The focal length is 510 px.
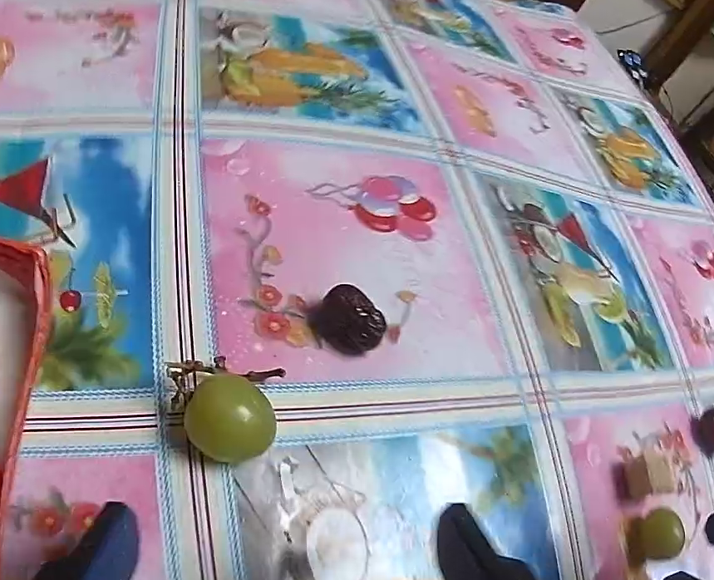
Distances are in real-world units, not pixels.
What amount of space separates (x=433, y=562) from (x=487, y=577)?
3.53 inches

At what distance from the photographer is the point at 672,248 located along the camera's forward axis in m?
0.345

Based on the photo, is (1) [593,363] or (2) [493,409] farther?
(1) [593,363]

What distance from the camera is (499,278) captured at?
0.244 metres

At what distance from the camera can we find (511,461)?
0.192m

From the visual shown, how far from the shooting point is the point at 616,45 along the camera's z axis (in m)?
1.878

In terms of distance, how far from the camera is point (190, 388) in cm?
14.4

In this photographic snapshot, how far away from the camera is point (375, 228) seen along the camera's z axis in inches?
9.04

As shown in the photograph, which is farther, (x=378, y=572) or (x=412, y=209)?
(x=412, y=209)

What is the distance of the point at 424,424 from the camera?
186 mm

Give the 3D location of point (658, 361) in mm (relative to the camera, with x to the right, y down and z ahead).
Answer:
(185, 35, 271)

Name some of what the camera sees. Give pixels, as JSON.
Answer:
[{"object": "red tray", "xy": [18, 394]}]

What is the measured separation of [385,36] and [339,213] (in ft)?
0.642

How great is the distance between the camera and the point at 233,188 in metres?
0.212

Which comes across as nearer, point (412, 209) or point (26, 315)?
point (26, 315)

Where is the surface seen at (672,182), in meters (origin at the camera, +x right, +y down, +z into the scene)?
(0.286, -0.107, 0.394)

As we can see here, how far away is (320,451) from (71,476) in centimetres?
8.2

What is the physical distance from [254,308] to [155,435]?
0.196 ft
